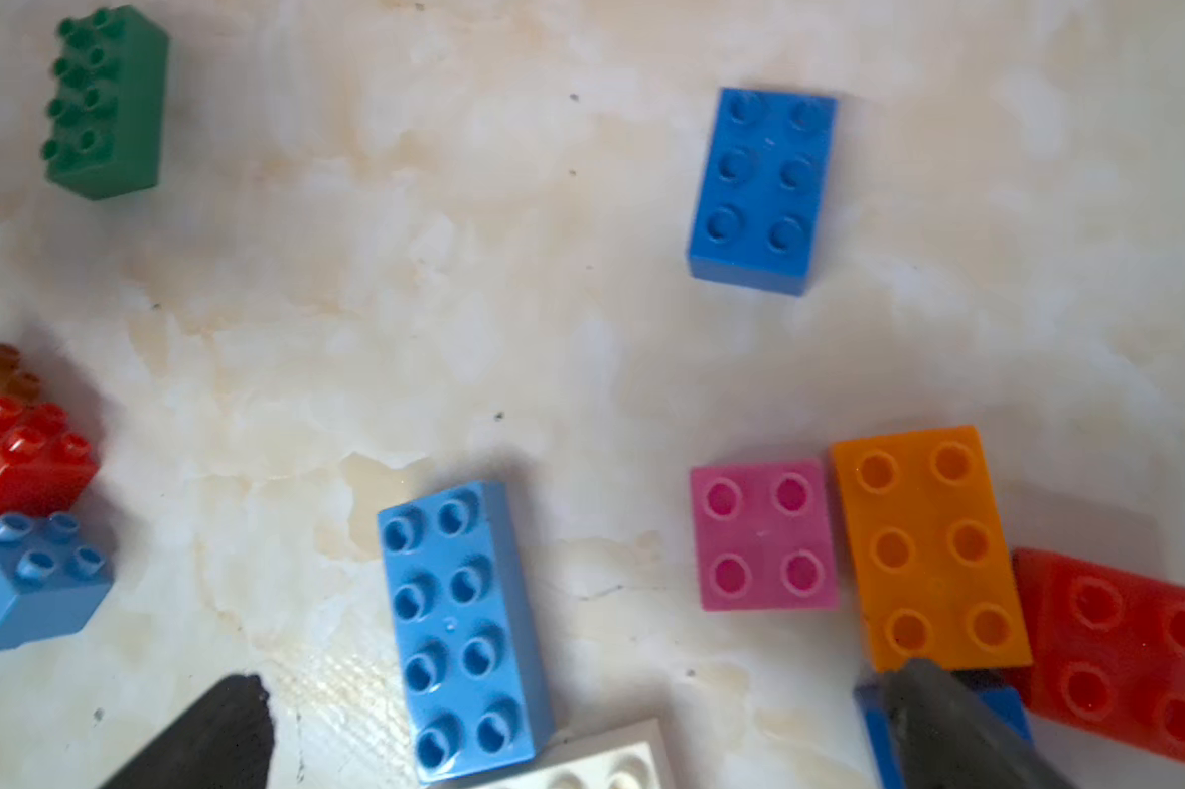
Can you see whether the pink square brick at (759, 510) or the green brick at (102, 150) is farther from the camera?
green brick
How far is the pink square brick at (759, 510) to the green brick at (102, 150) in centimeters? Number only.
25.7
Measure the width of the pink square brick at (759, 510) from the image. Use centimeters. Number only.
3.3
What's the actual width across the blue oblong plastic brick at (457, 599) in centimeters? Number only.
3.6
